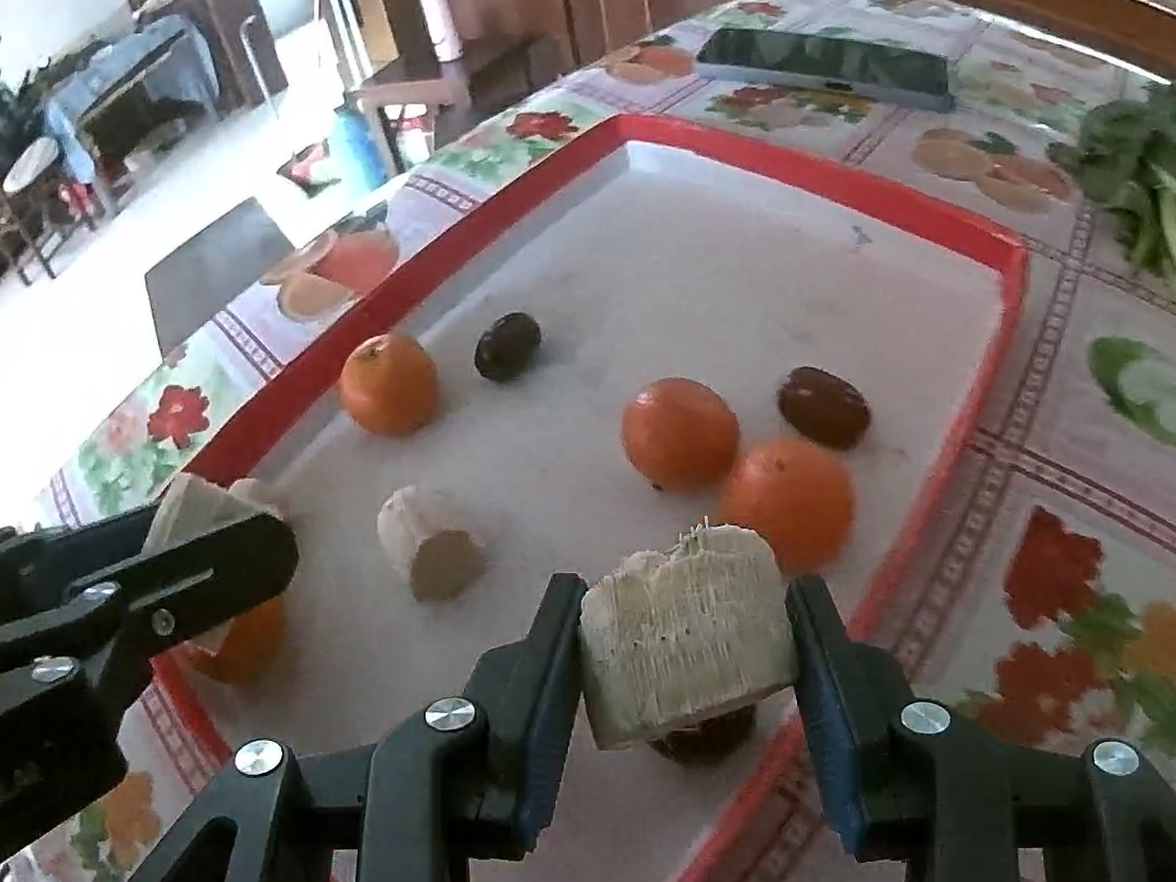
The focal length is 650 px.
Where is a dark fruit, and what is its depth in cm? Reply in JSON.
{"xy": [504, 351], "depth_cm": 22.0}
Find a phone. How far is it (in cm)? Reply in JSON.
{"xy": [887, 73], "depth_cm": 35.2}
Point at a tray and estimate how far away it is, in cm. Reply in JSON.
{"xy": [663, 245], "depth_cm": 26.7}
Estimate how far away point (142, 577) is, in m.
0.09
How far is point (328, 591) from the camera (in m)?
0.18
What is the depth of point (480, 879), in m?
0.13
